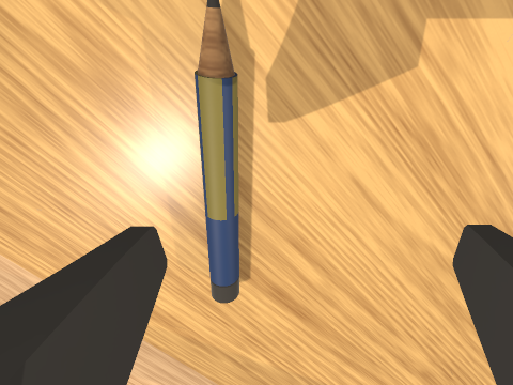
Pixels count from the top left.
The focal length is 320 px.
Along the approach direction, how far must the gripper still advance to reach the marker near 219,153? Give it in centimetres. 3.6 cm.
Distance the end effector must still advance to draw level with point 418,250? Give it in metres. 0.045 m.
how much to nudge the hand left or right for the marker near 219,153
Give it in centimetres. 3.1 cm to the left.
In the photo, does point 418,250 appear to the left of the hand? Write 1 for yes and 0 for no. 0
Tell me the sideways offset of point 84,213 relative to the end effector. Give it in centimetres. 10.2 cm to the left.
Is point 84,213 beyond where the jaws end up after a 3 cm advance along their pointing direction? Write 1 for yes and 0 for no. 1
